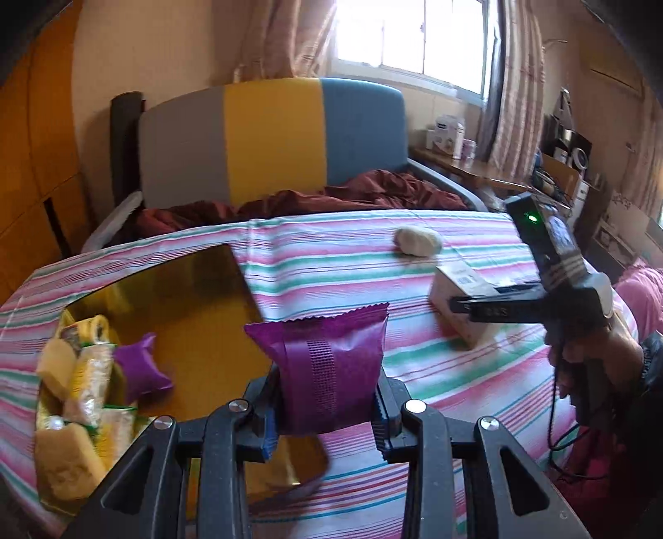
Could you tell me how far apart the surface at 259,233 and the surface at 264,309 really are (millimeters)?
191 mm.
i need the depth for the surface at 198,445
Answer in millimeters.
61 mm.
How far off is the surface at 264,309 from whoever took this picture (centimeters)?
29.1 cm.
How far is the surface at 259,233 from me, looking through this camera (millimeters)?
431 mm.
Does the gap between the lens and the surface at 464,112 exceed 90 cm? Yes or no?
Yes.
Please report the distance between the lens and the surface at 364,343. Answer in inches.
3.3 in.
